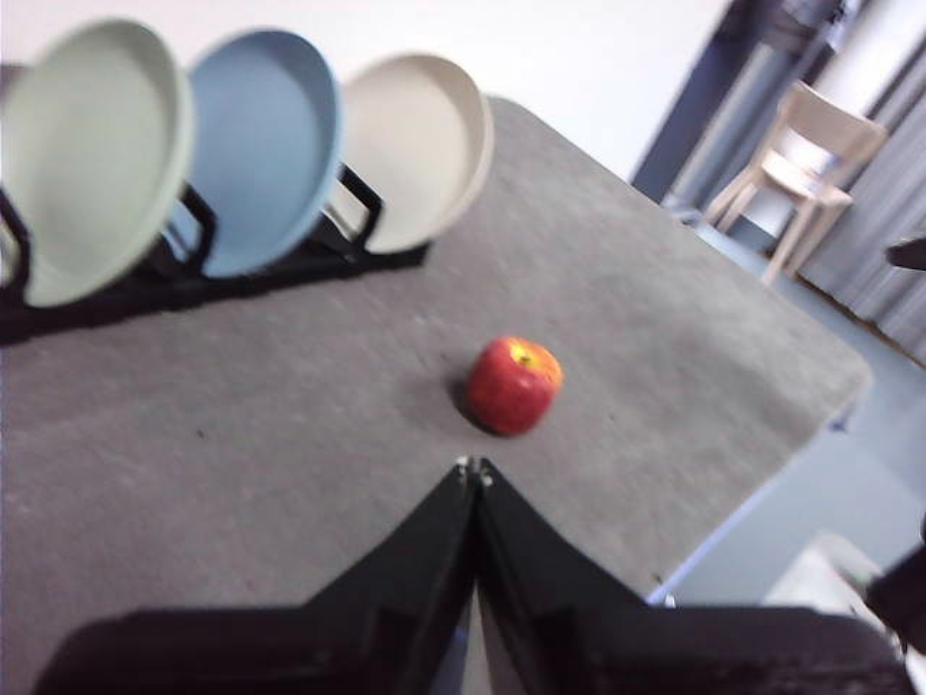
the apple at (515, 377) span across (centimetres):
6.6
